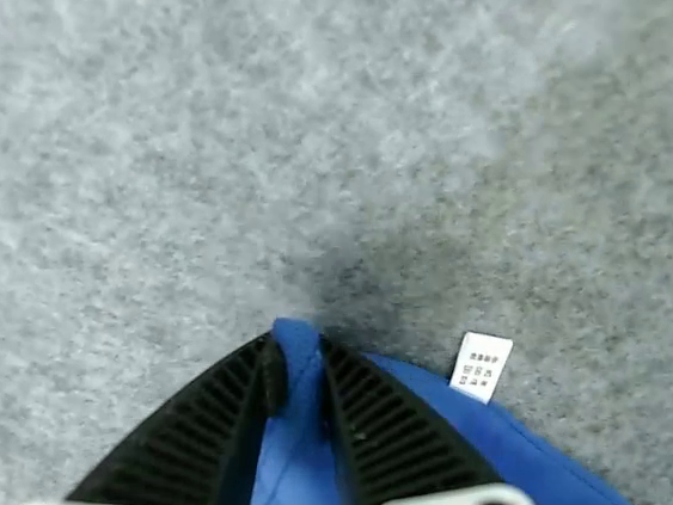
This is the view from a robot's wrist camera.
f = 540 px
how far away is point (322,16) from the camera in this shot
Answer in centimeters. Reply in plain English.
The camera is separated from point (322,16) by 12.1 cm.
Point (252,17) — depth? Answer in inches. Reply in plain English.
The distance between the lens and point (252,17) is 4.8 in.
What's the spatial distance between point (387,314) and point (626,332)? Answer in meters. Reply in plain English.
In the real scene, point (387,314) and point (626,332) are separated by 0.065 m, point to point.
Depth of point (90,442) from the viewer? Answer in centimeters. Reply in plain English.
The distance from the camera to point (90,442) is 17.6 cm.
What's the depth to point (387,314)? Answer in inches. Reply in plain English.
Seen from the camera, point (387,314) lies at a depth of 6.0 in.
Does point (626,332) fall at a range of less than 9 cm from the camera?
No.
